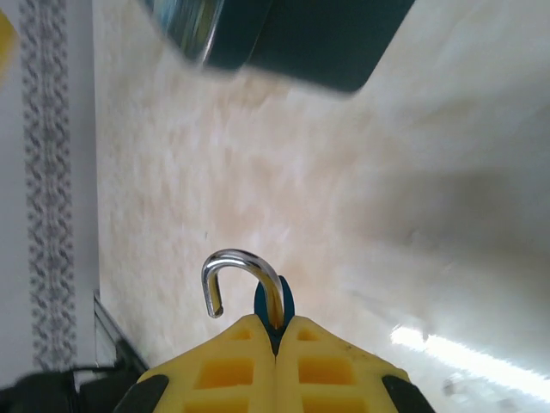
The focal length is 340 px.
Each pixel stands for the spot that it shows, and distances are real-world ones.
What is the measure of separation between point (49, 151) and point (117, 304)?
317 millimetres

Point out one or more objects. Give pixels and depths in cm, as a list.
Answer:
- padlock (277, 299): 8.7 cm

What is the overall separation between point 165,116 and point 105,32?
30.8 centimetres

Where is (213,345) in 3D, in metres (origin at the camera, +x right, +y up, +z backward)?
(-0.014, -0.031, -0.076)

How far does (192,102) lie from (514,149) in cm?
23.9

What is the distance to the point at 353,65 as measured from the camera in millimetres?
132

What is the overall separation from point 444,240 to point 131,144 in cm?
40.3

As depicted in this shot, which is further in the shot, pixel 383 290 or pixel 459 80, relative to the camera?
pixel 383 290

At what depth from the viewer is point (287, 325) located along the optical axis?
86mm

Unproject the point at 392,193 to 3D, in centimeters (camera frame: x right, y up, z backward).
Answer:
(4.7, 0.7, -13.6)

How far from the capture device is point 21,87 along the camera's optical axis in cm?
58.3

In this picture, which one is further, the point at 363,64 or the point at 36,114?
the point at 36,114

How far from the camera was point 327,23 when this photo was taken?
11.3 cm

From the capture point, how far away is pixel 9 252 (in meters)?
0.59

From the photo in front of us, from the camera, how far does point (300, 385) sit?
0.06 m

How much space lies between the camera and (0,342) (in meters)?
0.59

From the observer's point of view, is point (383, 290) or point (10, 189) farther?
point (10, 189)

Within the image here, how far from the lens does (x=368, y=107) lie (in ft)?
0.47
